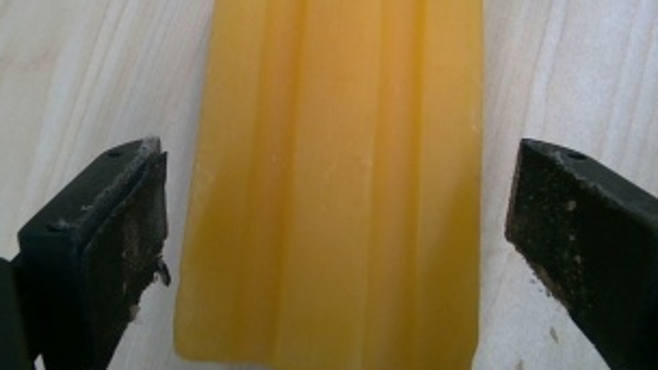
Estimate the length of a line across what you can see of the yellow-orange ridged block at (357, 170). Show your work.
Physical size ≈ 6.9 cm
Endpoints: (193, 164), (479, 175)
Size in pixels = √((479 − 193)² + (175 − 164)²) = 286 px
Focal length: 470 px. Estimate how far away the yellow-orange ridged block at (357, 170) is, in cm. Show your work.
Distance from the camera = focal length × physical size / size in pixels = 470 × 6.9 / 286 = 11.3 cm
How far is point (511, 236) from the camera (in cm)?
9.7
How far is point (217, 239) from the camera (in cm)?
11.3
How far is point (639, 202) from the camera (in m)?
0.069
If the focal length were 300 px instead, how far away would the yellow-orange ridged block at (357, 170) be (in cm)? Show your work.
Distance from the camera = focal length × physical size / size in pixels = 300 × 6.9 / 286 = 7.2 cm
